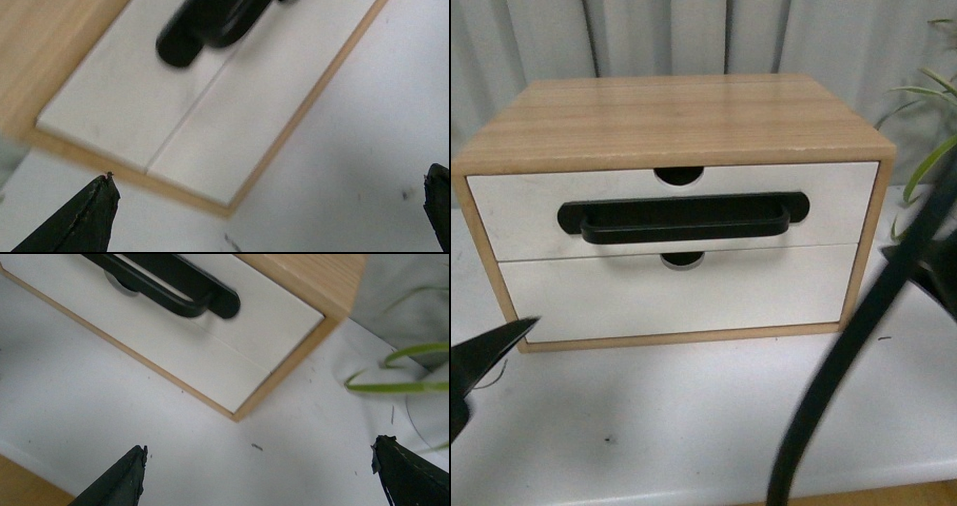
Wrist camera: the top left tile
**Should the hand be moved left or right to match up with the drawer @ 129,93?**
Left.

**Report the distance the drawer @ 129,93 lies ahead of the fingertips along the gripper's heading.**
9.8 cm.

